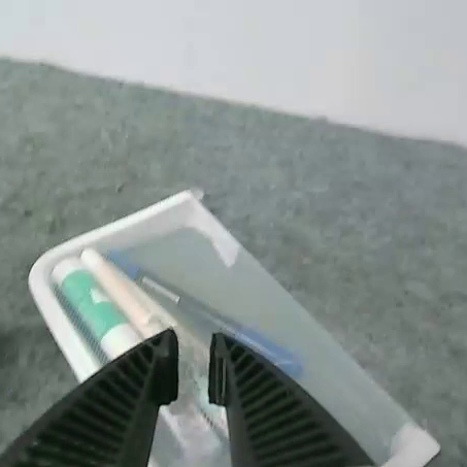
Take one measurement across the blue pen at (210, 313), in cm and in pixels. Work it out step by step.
Actual size ≈ 14.7 cm
Edges: (109, 251), (301, 369)
Size in pixels = √((301 − 109)² + (369 − 251)²) = 225 px
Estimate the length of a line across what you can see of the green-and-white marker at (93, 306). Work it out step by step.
Actual size ≈ 1.8 cm
Edges: (80, 317), (106, 297)
Size in pixels = √((106 − 80)² + (317 − 297)²) = 33 px
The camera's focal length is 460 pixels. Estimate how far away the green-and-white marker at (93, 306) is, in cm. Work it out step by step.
Distance from the camera = focal length × actual size ÷ size in pixels = 460 × 1.8 ÷ 33 = 25.1 cm
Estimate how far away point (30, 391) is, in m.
0.244
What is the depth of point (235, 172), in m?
0.386
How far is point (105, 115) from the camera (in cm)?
43.7
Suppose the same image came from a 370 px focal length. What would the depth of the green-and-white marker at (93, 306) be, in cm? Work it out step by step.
Distance from the camera = focal length × actual size ÷ size in pixels = 370 × 1.8 ÷ 33 = 20.2 cm
